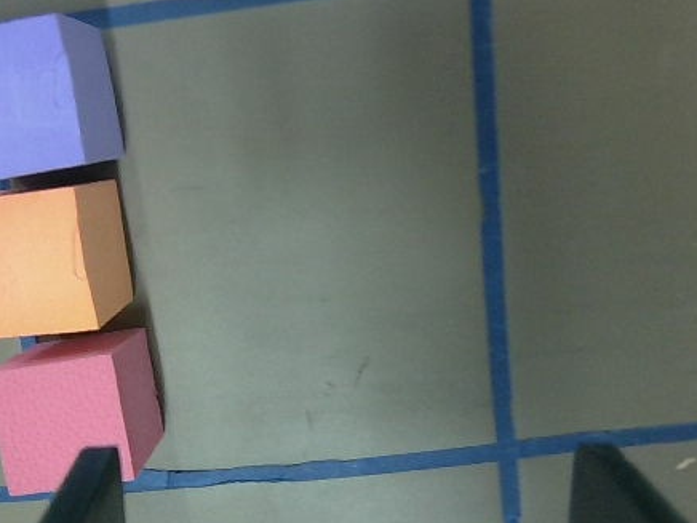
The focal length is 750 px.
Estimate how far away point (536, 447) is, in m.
0.382
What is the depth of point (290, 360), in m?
0.382
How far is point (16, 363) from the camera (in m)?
0.340
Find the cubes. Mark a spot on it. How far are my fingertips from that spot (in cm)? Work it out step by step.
Where the fingertips would meet: pixel (346, 460), depth ~ 15.9 cm
Cubes: pixel (37, 258), depth ~ 32.0 cm
Forward = object depth - fingertip depth = 32.0 - 15.9 = 16.1 cm
Right of the fingertips ~ -12.1 cm
Down from the fingertips ~ -4.7 cm
Total distance = sqrt(forward**2 + right**2 + down**2) = sqrt(16.1**2 + (-12.1)**2 + (-4.7)**2) = 20.7 cm
